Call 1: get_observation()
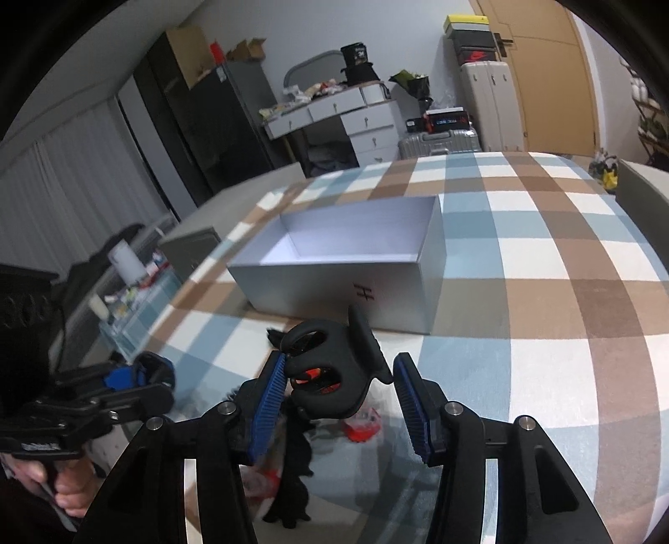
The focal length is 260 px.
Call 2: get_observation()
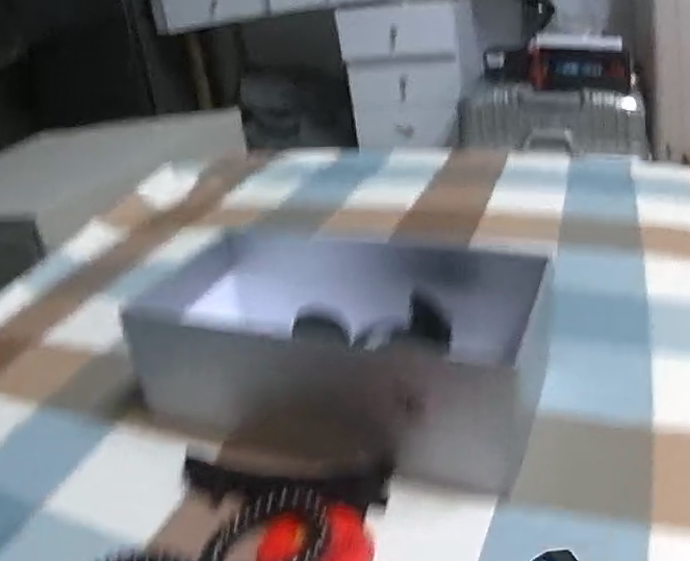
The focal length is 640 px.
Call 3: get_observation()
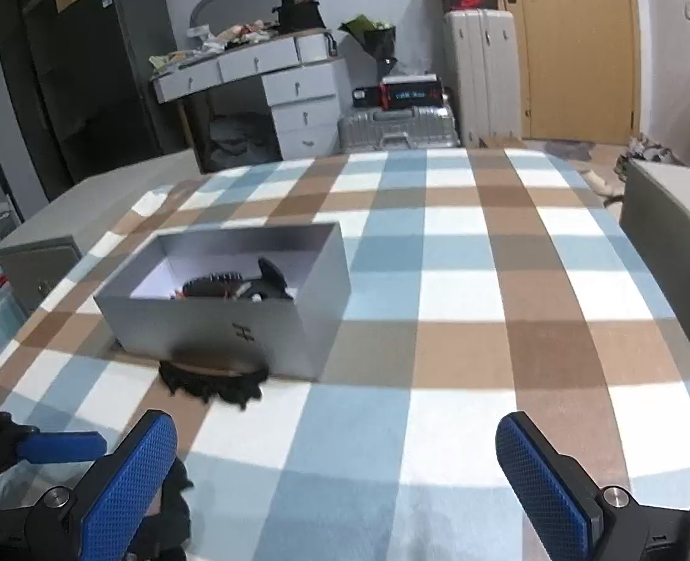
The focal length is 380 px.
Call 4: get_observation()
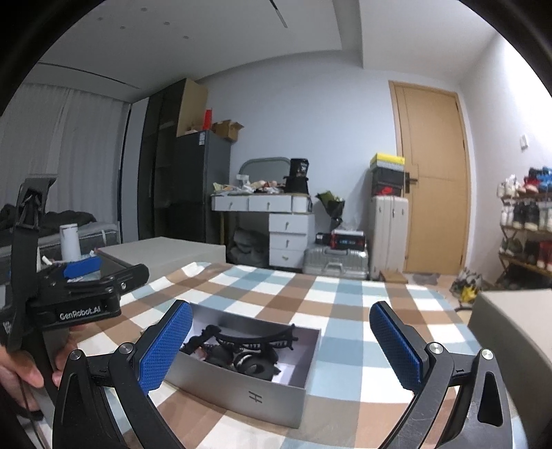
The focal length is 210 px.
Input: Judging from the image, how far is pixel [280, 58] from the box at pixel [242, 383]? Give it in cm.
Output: About 305.0 cm.
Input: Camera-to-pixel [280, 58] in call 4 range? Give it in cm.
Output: About 198.4 cm.
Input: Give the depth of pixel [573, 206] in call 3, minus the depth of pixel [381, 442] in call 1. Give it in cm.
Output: 25.1 cm.
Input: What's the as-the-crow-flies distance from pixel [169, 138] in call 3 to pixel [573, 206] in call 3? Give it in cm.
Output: About 211.8 cm.
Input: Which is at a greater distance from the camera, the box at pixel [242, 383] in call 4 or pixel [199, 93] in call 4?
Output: Pixel [199, 93] in call 4.
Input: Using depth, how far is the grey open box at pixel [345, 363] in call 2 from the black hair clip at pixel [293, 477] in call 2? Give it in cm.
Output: About 5.3 cm.
